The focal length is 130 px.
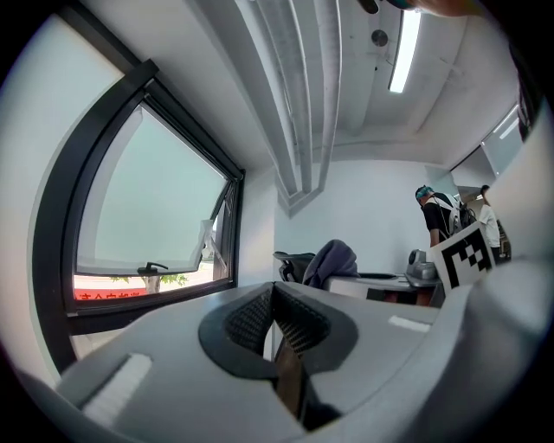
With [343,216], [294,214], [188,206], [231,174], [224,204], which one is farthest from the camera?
[294,214]

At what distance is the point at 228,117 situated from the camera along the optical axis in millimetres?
571

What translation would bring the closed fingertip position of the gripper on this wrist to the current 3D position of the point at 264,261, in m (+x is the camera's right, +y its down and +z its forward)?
(-0.084, 0.221, 0.716)

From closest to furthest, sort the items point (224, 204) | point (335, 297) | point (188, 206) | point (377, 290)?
point (335, 297) < point (377, 290) < point (188, 206) < point (224, 204)

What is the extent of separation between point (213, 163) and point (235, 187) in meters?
0.26

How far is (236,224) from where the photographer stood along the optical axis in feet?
3.06

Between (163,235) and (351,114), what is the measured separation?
3183mm

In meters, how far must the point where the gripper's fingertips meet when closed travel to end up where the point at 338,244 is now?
0.09

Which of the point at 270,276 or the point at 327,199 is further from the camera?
the point at 327,199

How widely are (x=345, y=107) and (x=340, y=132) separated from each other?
537 mm

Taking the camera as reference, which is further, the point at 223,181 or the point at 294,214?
the point at 294,214

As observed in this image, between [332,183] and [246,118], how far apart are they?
5.706 feet

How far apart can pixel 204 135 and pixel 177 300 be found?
32.35 inches

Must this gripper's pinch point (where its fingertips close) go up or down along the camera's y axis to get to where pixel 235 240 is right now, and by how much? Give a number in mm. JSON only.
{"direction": "down", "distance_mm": 92}

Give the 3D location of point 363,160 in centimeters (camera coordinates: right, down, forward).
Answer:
(153.3, -103.7, 191.4)

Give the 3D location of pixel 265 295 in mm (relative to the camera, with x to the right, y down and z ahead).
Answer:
(-8, 59, 92)

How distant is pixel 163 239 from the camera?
0.62m

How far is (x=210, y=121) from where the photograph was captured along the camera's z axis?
22.83 inches

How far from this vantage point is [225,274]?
0.84 m

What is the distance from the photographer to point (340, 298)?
0.237 ft

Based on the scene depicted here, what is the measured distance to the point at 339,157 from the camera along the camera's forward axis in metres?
2.07

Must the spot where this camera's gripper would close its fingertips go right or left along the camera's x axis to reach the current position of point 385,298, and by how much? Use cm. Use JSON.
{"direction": "right", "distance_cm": 9.5}

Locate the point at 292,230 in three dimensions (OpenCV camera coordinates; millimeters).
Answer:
(243, 164, 1963)

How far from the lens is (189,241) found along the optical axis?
80.8cm

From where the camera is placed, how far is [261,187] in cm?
98.4

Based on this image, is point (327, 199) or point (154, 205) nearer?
point (154, 205)

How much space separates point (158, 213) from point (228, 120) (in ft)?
2.08
